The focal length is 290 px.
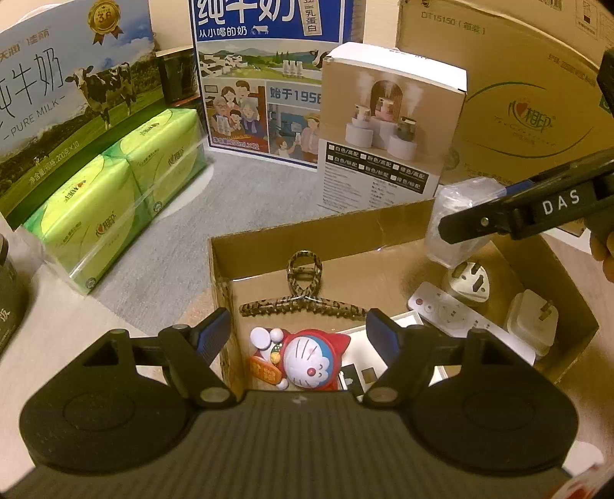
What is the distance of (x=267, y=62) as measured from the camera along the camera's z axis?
1.018 ft

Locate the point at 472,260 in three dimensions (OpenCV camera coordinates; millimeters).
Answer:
(205, 20, 293)

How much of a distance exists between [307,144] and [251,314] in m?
0.247

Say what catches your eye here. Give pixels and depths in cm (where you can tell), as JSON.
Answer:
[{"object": "light-blue milk carton", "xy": [58, 89]}, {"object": "dark-blue milk box", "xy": [268, 69], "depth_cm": 31.7}, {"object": "big brown cardboard carton", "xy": [511, 96], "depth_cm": 25.2}]

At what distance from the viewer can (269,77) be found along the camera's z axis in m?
0.326

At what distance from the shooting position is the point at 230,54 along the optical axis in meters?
0.315

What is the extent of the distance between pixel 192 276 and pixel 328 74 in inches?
9.36

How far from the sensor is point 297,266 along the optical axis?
26.7cm

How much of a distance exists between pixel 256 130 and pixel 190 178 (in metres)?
0.118

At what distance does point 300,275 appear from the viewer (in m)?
0.269

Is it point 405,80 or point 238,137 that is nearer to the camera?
point 405,80

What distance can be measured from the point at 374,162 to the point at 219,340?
227 millimetres

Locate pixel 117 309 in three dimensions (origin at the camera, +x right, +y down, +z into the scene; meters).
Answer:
(-0.187, 0.068, 0.246)

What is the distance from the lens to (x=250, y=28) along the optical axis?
0.916 feet

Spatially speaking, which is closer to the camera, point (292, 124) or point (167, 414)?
point (167, 414)

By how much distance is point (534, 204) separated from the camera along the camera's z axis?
0.110 m

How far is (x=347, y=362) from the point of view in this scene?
219 millimetres

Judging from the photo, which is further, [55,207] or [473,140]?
[473,140]
